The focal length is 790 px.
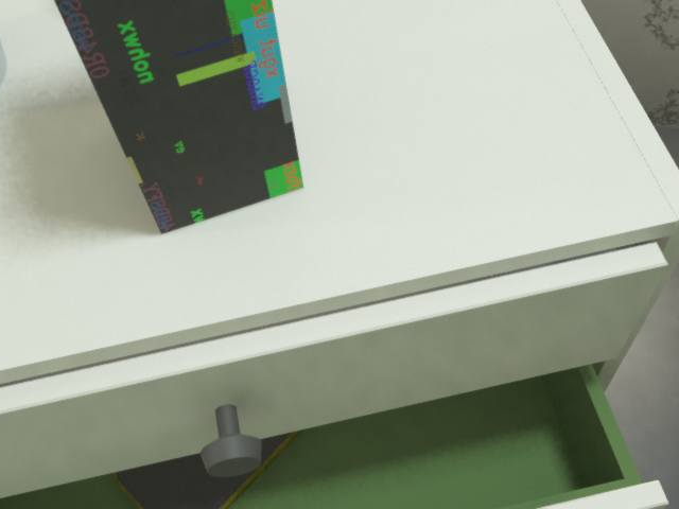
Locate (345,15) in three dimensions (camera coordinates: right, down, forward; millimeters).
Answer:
(3, -125, 415)

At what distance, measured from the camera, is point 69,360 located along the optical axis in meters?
0.322

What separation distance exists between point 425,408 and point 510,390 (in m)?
0.058

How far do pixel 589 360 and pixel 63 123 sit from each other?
292mm

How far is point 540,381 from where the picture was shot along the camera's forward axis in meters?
0.530

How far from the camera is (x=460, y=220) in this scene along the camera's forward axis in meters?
0.342

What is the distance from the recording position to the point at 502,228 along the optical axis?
13.30 inches

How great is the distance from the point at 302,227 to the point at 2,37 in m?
0.212

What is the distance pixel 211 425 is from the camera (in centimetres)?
38.0

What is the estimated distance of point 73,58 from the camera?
1.349 feet

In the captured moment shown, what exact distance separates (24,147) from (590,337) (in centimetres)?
29.0

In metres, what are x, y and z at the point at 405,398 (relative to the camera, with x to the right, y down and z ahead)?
(0.034, 0.073, 0.403)

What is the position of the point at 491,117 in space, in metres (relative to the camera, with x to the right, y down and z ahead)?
(0.071, -0.064, 0.371)

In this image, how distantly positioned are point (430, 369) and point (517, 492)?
161mm

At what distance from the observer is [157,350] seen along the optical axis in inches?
17.22

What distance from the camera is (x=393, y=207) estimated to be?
34.7 cm

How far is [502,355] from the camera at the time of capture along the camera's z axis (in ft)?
1.259

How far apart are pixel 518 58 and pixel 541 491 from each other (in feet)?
0.871
